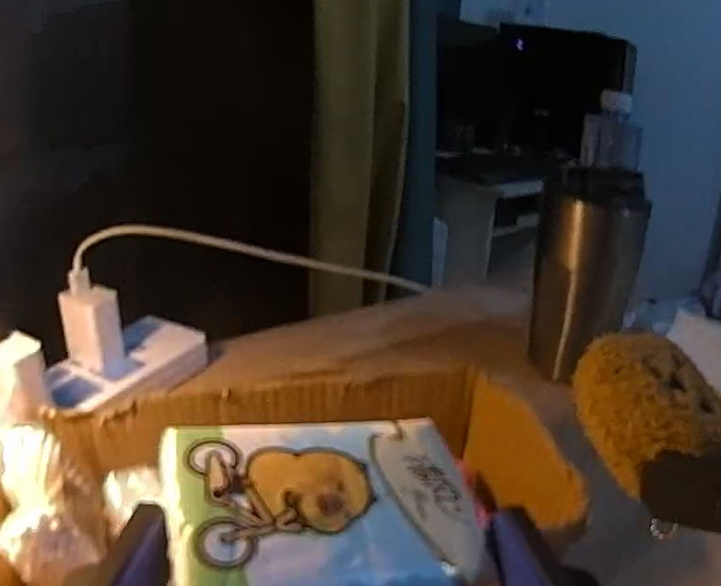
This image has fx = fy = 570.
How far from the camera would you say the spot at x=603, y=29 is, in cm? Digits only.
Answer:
175.9
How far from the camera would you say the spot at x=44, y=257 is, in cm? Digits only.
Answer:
68.7
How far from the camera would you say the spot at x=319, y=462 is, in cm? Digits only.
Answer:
10.7
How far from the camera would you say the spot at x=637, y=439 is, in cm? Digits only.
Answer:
13.6
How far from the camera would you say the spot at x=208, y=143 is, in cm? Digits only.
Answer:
89.3
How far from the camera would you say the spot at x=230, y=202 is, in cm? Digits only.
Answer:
95.6
